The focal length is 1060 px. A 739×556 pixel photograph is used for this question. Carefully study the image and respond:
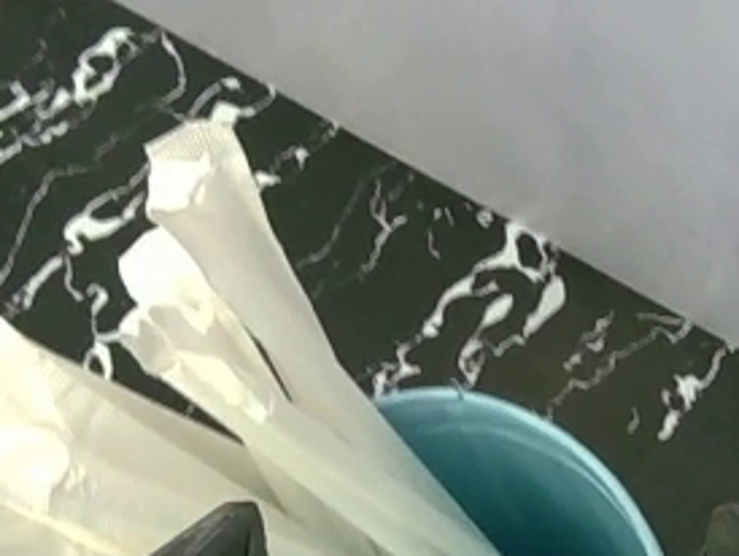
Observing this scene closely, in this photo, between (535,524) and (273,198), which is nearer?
(535,524)

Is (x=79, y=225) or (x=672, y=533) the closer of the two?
(x=672, y=533)

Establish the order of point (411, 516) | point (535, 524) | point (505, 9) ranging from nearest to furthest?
1. point (411, 516)
2. point (535, 524)
3. point (505, 9)

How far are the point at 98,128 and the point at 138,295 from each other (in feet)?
1.108

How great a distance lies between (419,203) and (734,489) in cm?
17.3

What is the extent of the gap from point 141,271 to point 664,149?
6.82 inches

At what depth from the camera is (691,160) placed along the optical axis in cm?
29.7

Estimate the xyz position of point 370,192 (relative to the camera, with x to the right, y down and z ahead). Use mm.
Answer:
(2, -34, 448)

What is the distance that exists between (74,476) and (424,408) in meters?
0.076

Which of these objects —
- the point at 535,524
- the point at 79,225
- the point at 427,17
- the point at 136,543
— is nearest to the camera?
the point at 136,543

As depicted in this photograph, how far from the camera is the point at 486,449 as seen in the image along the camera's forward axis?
0.234 meters

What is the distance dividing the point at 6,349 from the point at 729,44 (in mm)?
172

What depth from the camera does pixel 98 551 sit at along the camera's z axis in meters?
0.179

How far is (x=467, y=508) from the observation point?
267mm

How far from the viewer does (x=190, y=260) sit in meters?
0.184

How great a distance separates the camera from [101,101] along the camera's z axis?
51.5cm

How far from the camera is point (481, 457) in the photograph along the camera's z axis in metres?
0.238

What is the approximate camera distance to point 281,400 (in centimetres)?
18.9

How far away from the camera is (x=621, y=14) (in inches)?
10.59

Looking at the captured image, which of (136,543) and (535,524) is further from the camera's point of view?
(535,524)

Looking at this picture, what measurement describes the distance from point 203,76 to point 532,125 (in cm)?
20.8

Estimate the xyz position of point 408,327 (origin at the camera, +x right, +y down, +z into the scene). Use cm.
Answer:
(1.6, 2.0, 41.2)

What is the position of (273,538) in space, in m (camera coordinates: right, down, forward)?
(-0.018, 0.050, 0.201)
